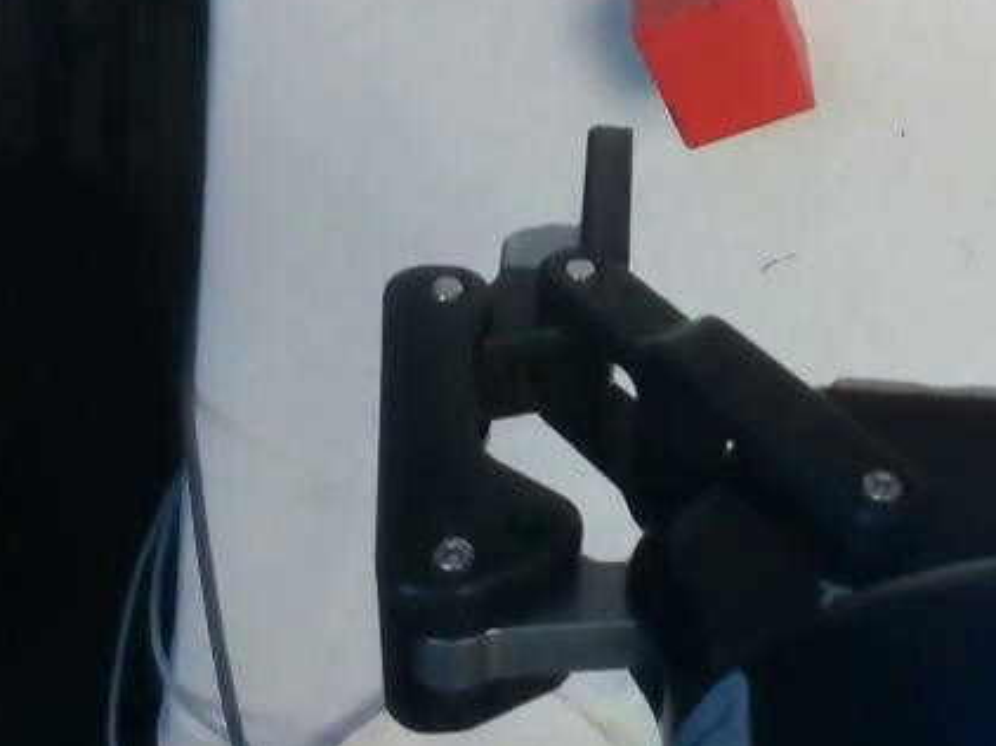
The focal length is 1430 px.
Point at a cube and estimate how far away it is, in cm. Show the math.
Location: (723, 36)
Edge pixels: (647, 68), (794, 11)
Apparent size = √((794 - 647)² + (68 - 11)²) = 158 px
Physical size ≈ 5.3 cm
Distance from the camera = focal length · physical size / apparent size = 1430 · 5.3 / 158 = 48.0 cm
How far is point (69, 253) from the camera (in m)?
1.31
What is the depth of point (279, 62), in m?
0.54
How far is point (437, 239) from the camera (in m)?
0.58
